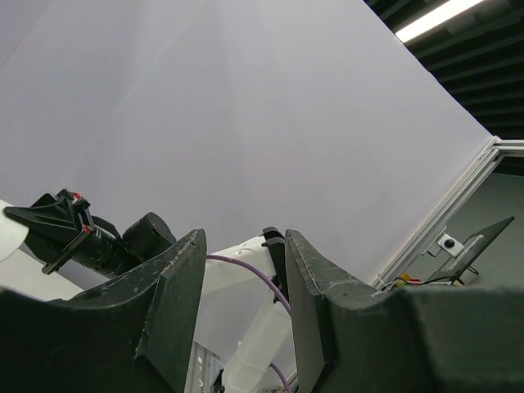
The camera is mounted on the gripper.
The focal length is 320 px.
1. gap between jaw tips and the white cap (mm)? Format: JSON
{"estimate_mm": 331}
